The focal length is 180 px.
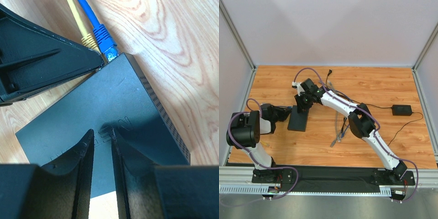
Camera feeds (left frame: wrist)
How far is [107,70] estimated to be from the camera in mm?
142

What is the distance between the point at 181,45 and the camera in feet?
0.459

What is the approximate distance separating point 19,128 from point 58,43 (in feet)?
0.490

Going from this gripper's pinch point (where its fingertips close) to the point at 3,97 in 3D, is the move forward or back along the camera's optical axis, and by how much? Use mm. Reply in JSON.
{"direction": "back", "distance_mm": 28}

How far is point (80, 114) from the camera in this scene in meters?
0.160

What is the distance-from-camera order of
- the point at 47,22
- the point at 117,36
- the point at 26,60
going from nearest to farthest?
1. the point at 26,60
2. the point at 117,36
3. the point at 47,22

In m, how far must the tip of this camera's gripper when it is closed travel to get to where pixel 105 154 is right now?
0.022

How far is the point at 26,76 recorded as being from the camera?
0.135 meters

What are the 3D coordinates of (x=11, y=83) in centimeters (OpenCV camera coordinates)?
(-7.5, -2.0, 13.1)

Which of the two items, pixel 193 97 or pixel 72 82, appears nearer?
pixel 193 97

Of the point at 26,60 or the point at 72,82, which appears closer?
the point at 26,60

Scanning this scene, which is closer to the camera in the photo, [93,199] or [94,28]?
[94,28]

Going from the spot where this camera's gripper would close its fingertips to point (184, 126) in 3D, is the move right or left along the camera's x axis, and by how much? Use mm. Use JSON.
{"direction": "right", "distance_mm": 69}

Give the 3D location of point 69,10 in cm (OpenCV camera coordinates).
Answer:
(-4.0, -9.8, 17.3)

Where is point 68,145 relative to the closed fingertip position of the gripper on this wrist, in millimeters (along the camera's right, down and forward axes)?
(-35, 16, 24)

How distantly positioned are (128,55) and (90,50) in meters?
0.031

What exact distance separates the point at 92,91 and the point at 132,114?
0.039 m

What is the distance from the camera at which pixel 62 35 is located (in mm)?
181

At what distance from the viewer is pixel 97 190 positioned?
6.65 inches

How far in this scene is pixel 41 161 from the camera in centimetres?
19.3

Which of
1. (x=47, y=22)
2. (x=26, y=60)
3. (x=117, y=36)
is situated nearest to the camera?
(x=26, y=60)

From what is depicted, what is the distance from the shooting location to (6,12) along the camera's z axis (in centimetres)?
12.1

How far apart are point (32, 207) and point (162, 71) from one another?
0.141 m

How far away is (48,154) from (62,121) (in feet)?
0.146

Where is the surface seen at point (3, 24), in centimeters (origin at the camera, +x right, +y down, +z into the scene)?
(-7.9, -6.3, 12.8)

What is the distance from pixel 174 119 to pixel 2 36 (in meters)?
0.152

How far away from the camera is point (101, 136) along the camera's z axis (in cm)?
15.5
